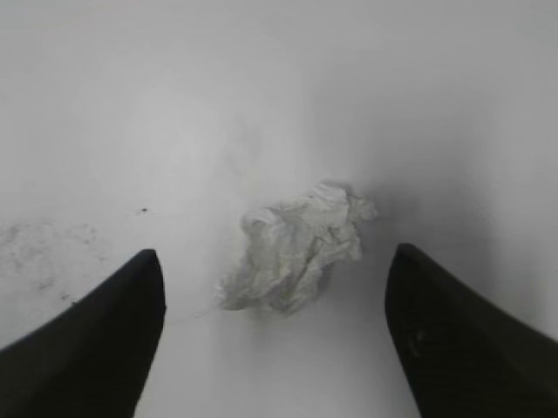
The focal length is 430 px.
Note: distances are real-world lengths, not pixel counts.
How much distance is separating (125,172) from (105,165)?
1.0 cm

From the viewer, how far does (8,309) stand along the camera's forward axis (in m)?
0.208

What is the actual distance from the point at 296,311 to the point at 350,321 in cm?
2.6

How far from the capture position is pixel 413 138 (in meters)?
0.207

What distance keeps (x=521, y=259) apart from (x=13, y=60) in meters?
0.263

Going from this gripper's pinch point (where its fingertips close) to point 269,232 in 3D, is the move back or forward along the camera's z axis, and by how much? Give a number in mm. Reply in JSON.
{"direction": "forward", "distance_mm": 86}

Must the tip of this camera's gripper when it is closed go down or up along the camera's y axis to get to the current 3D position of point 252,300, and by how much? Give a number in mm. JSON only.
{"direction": "down", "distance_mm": 26}

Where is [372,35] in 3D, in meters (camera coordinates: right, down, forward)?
(0.044, -0.076, 0.207)

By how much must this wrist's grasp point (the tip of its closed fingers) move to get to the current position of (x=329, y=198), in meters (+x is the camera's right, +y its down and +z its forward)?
(0.024, -0.023, 0.085)

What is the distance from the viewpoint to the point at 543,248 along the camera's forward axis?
0.207 meters

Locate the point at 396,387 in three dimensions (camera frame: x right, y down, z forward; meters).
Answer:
(0.055, 0.094, 0.208)

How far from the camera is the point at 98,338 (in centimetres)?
8.1

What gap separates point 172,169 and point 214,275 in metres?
0.056

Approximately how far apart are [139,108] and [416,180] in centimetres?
13.8

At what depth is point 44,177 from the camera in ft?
0.680

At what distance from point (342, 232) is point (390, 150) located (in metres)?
0.046

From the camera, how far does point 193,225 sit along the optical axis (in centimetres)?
20.7

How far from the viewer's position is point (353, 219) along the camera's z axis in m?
0.207

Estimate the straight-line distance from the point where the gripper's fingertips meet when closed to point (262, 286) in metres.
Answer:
0.087

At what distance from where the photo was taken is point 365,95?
0.680ft

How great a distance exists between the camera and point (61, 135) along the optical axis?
20.8 cm

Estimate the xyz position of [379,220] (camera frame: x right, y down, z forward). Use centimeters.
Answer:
(4.8, 1.3, 20.7)
